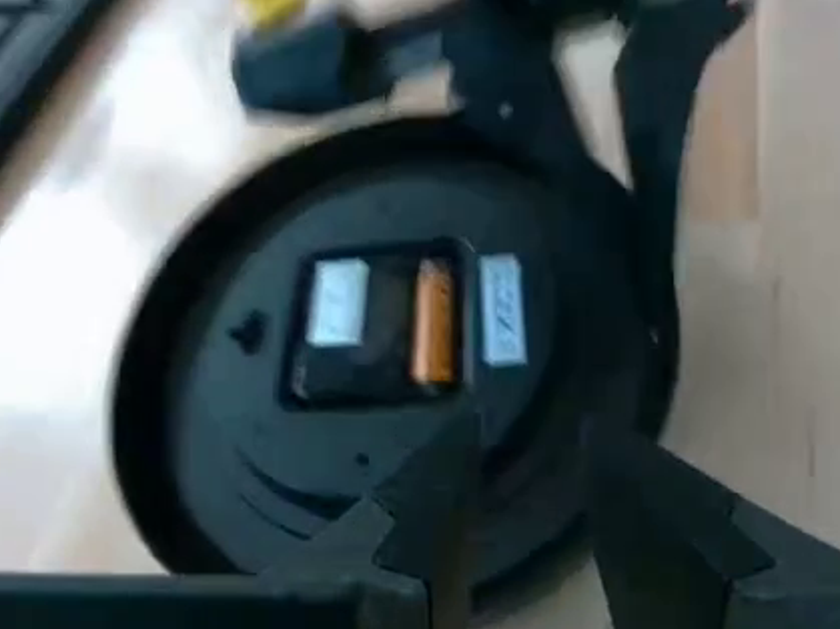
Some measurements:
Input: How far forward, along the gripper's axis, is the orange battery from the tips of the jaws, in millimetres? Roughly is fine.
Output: approx. 108 millimeters
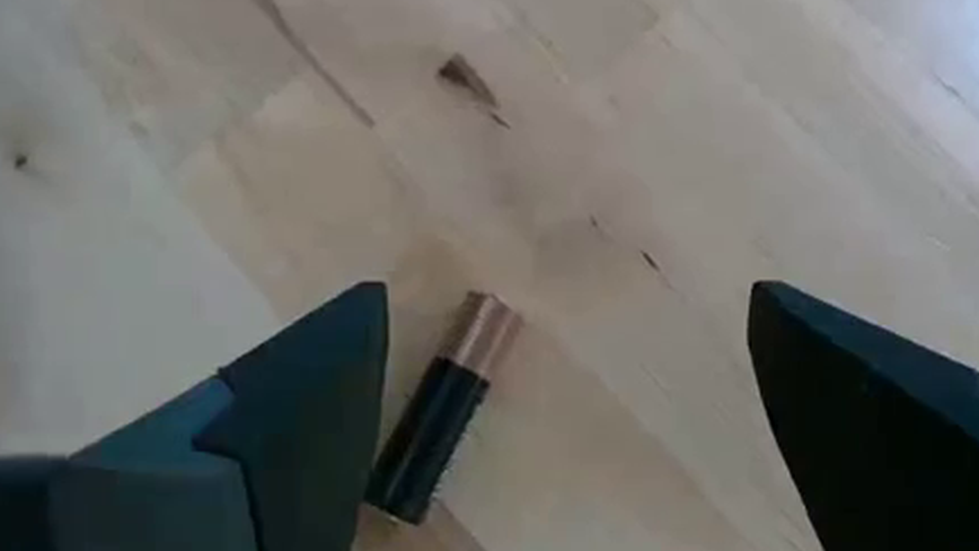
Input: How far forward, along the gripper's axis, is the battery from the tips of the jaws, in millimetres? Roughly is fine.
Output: approx. 34 millimeters
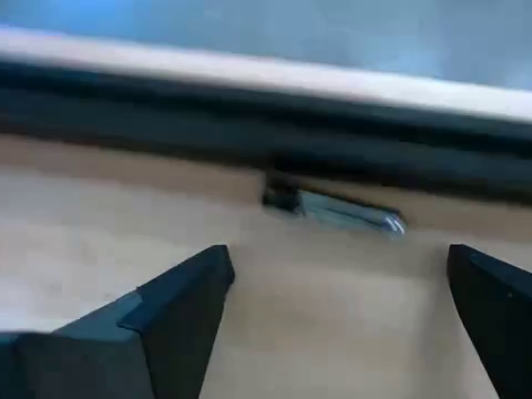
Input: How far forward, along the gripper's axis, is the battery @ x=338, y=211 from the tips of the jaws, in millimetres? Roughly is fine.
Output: approx. 6 millimeters
